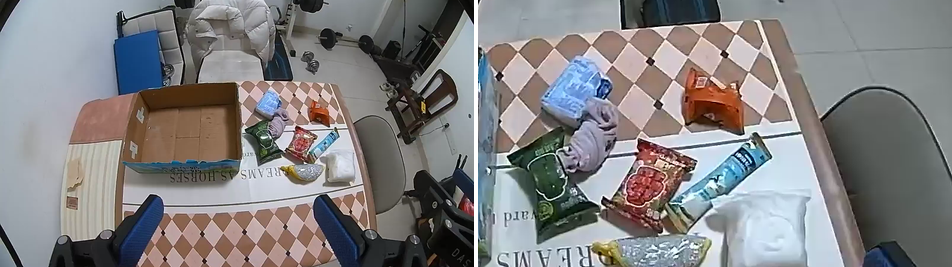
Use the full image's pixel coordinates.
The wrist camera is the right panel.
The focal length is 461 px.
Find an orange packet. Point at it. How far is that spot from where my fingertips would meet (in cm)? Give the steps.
Where the fingertips would meet: pixel (674, 239), depth ~ 12.9 cm
Orange packet: pixel (711, 99), depth ~ 64.3 cm
Ahead = object depth - fingertip depth = 64.3 - 12.9 = 51.4 cm
Right of the fingertips ~ 5.5 cm
Down from the fingertips ~ -5.5 cm
Distance = sqrt(ahead**2 + right**2 + down**2) = sqrt(51.4**2 + 5.5**2 + (-5.5)**2) = 52.0 cm
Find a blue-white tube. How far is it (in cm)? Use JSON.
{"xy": [722, 177], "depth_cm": 59.2}
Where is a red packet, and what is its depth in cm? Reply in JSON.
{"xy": [649, 184], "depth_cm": 57.2}
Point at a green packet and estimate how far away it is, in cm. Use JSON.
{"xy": [554, 189], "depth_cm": 55.0}
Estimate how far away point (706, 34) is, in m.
0.76
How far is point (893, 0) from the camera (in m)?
1.99
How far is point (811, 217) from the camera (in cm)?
58.7
